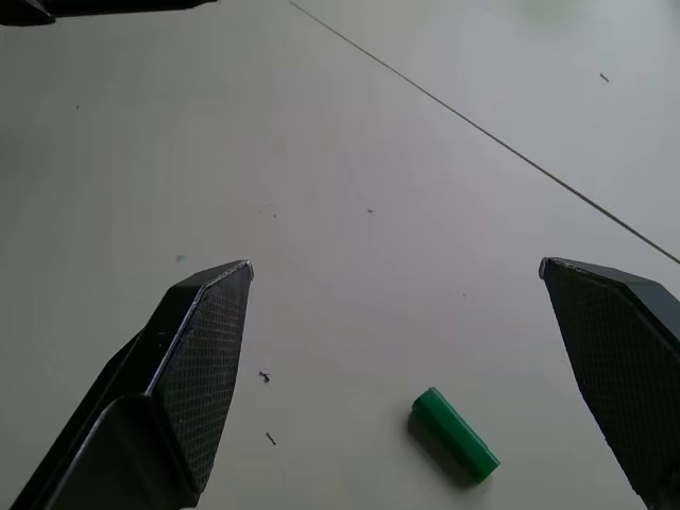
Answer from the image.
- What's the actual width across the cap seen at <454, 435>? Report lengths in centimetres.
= 1.1
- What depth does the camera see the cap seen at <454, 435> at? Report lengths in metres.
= 0.145
